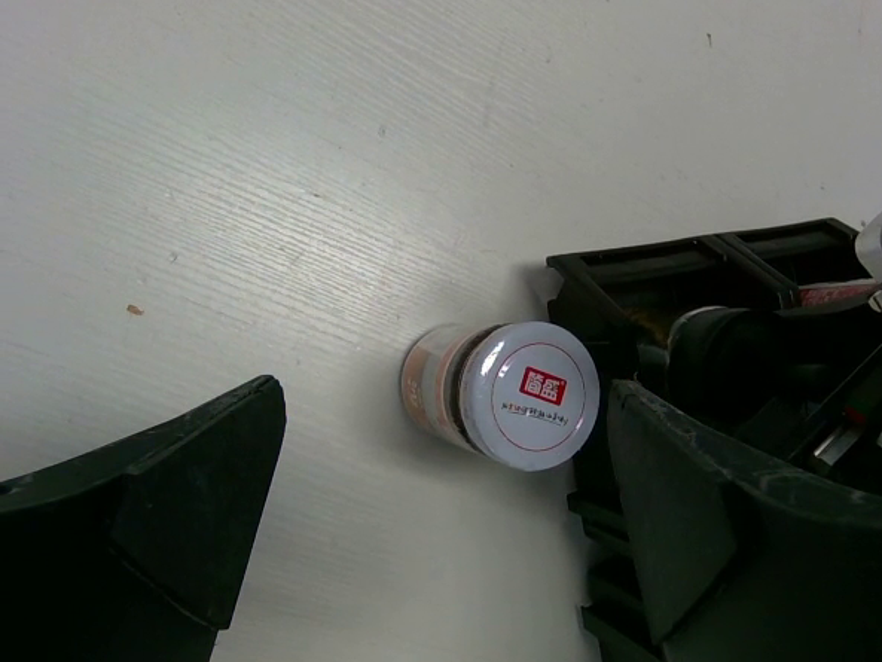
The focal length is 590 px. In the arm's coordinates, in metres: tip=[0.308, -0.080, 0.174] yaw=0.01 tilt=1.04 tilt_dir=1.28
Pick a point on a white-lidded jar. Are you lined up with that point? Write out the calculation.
White-lidded jar: pixel (507, 391)
Going straight down, the gripper lands at: (314, 380)
Gap right in the image ≈ 0.056 m
Gap up in the image ≈ -0.004 m
Image right, in the arm's axes = (cos(yaw), sin(yaw)) = (cos(0.01), sin(0.01)) = (1.000, 0.010)
Image up, in the arm's axes = (-sin(yaw), cos(yaw)) = (-0.010, 1.000)
Move = gap right × image right + gap up × image up = 0.056 × (1.000, 0.010) + (-0.004) × (-0.010, 1.000) = (0.056, -0.003) m
Goal = tip + move = (0.308, -0.080) + (0.056, -0.003) = (0.364, -0.083) m
Distance to move = √(0.056² + (-0.003)²) = 0.056 m
Lined up (within 0.02 m)? 0.056 ≥ 0.02, so no
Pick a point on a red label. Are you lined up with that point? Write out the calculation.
Red label: pixel (543, 386)
Going straight down, the gripper lands at: (314, 380)
Gap right in the image ≈ 0.072 m
Gap up in the image ≈ -0.002 m
Image right, in the arm's axes = (cos(yaw), sin(yaw)) = (cos(0.01), sin(0.01)) = (1.000, 0.010)
Image up, in the arm's axes = (-sin(yaw), cos(yaw)) = (-0.010, 1.000)
Move = gap right × image right + gap up × image up = 0.072 × (1.000, 0.010) + (-0.002) × (-0.010, 1.000) = (0.072, -0.001) m
Goal = tip + move = (0.308, -0.080) + (0.072, -0.001) = (0.380, -0.081) m
Distance to move = √(0.072² + (-0.001)²) = 0.072 m
Lined up (within 0.02 m)? 0.072 ≥ 0.02, so no
